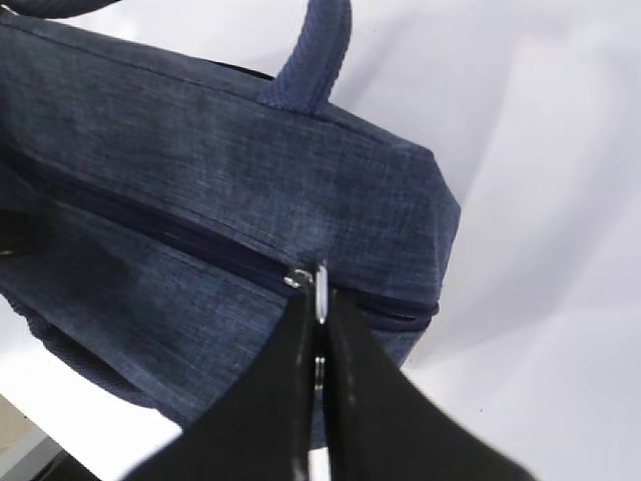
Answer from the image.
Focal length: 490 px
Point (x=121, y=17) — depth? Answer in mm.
349mm
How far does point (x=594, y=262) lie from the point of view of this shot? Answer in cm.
31.6cm
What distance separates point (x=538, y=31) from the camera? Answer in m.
0.315m
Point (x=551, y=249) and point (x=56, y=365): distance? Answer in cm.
35.6cm
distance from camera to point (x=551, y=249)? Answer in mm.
320mm
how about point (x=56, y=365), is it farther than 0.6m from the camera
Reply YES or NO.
NO
